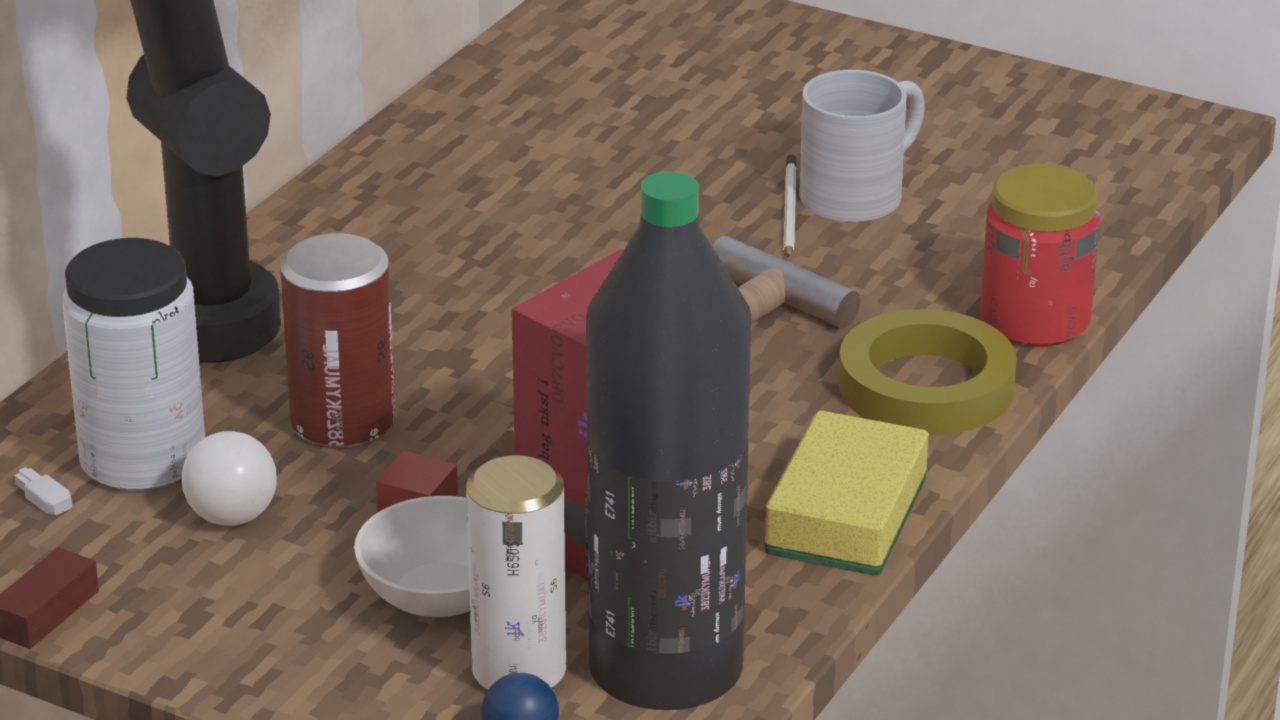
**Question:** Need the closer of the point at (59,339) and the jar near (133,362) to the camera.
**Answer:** The jar near (133,362).

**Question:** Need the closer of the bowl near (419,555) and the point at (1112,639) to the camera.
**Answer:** The bowl near (419,555).

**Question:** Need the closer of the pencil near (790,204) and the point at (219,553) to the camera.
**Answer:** The point at (219,553).

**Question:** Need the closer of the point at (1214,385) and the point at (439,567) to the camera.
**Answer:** The point at (439,567).

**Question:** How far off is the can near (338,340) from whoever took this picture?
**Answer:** 6.6 ft.

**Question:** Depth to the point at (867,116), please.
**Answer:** 7.4 ft.

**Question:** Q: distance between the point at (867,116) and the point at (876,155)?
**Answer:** 0.1 ft.

